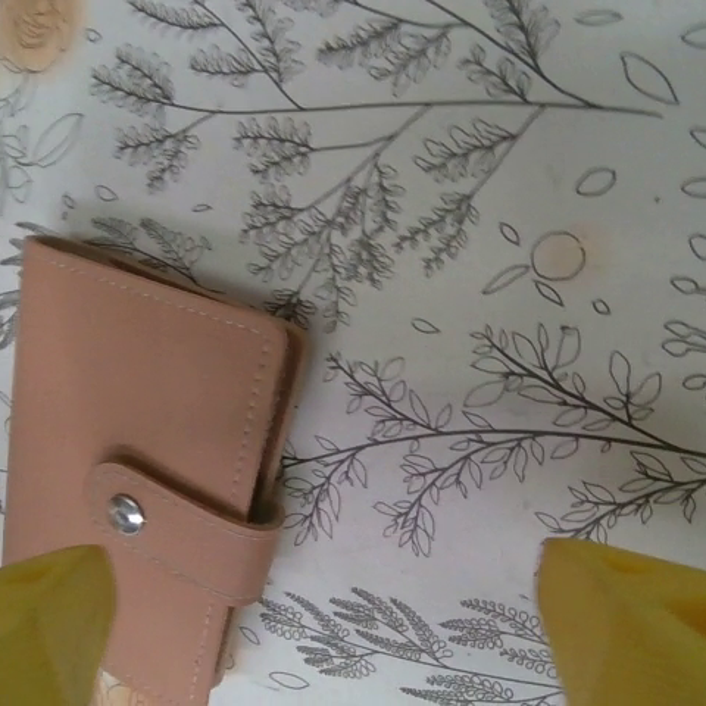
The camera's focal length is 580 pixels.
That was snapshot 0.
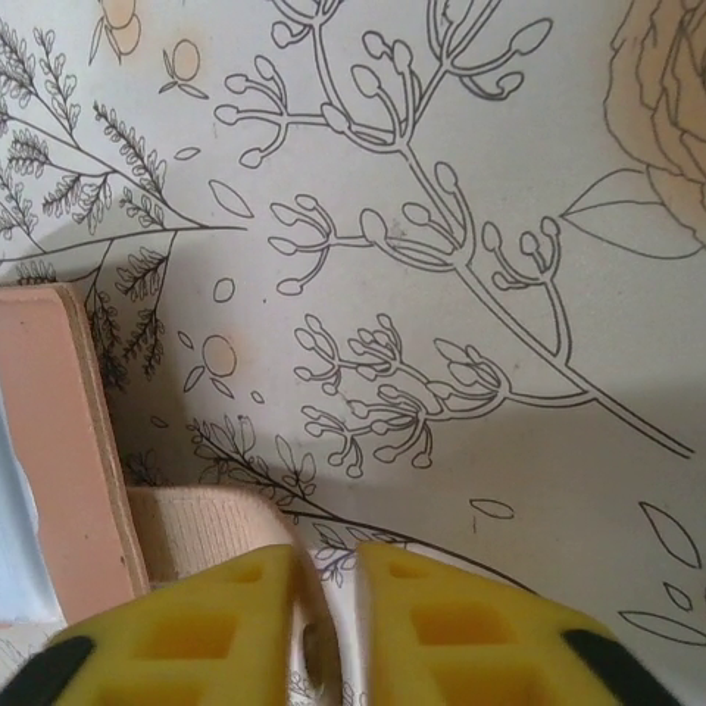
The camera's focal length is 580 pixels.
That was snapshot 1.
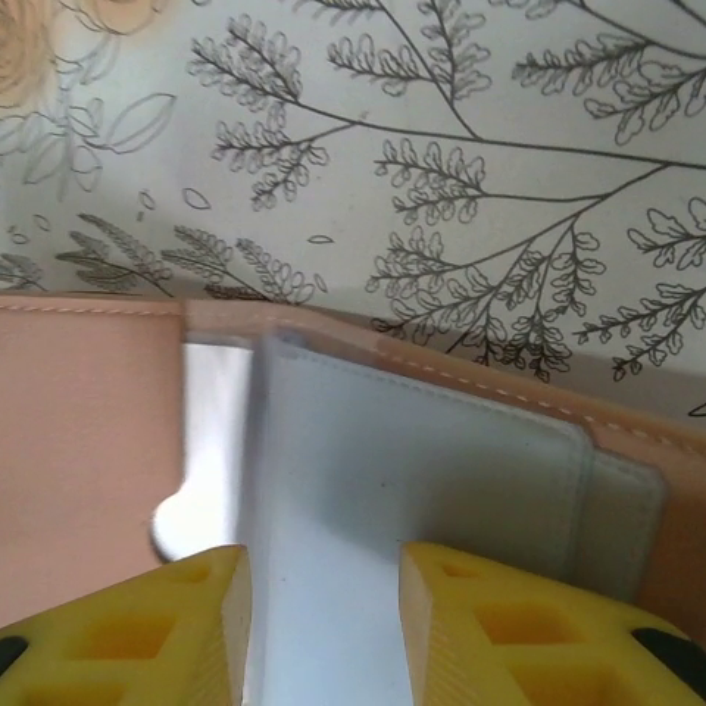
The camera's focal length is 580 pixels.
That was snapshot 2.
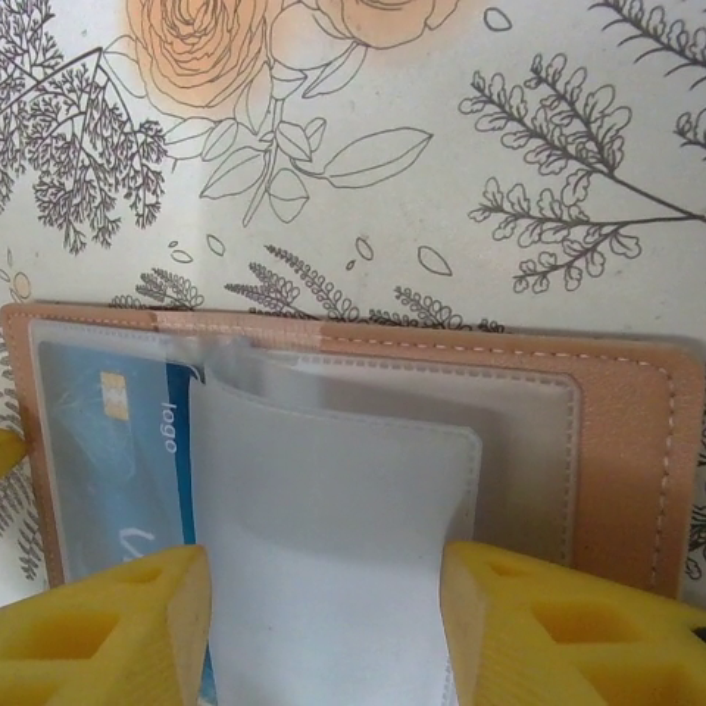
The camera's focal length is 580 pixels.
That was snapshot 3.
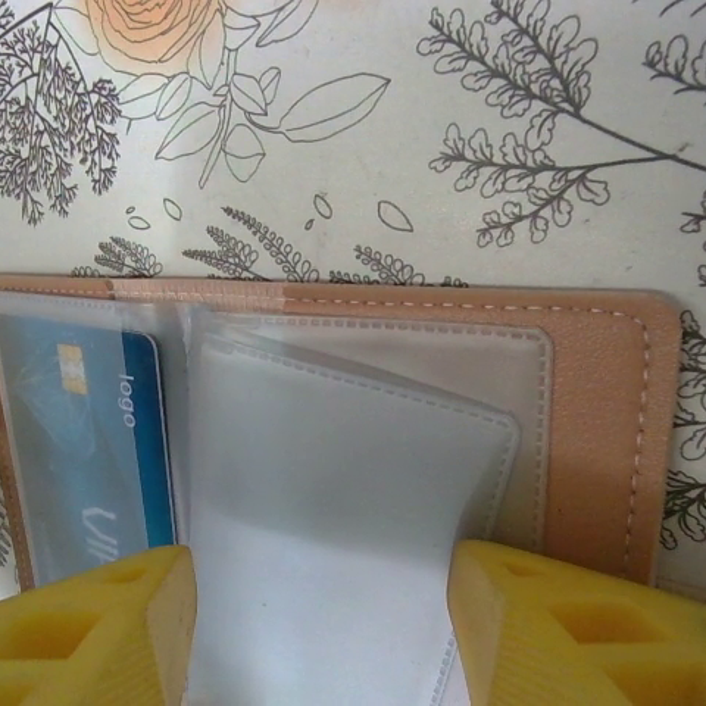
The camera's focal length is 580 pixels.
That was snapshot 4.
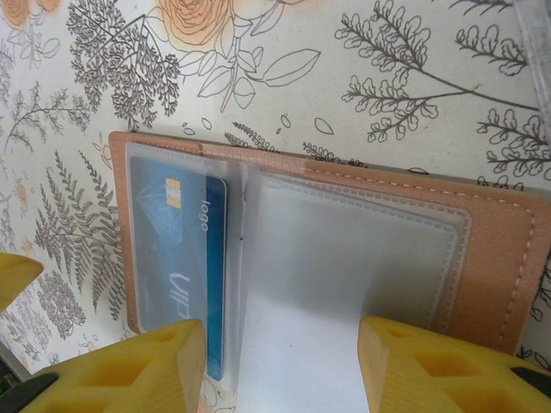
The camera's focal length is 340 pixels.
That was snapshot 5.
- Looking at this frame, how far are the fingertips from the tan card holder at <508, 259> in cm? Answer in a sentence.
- The separation between the fingertips and the tan card holder at <508, 259> measures 5.9 cm.
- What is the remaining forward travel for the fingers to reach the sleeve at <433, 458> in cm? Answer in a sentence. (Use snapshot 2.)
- The remaining forward travel before the fingers are even with the sleeve at <433, 458> is 0.7 cm.
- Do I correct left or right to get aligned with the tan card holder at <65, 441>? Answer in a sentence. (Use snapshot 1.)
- With the gripper as reference, the tan card holder at <65, 441> sits to the left.
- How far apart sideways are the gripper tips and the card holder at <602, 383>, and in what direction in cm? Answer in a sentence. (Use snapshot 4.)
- The lateral move that lines the hand up with the card holder at <602, 383> is 3.8 cm to the right.
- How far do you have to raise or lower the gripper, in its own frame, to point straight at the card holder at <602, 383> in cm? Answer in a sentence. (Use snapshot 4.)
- In gripper coordinates, the vertical delta from the gripper's pointing axis to the card holder at <602, 383> is 3.5 cm up.
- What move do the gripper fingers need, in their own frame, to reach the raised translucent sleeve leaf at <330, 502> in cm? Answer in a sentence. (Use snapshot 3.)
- My fingers reach the raised translucent sleeve leaf at <330, 502> once I move 0.1 cm to the right, 0.1 cm up and 1.6 cm forward.
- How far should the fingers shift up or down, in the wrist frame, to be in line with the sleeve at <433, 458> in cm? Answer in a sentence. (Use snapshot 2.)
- Relative to where the jaws point in the wrist view, the sleeve at <433, 458> is 1.7 cm up.
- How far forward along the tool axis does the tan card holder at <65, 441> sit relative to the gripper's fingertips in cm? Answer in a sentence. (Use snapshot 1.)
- The gripper's remaining advance to be level with the tan card holder at <65, 441> is 3.3 cm.
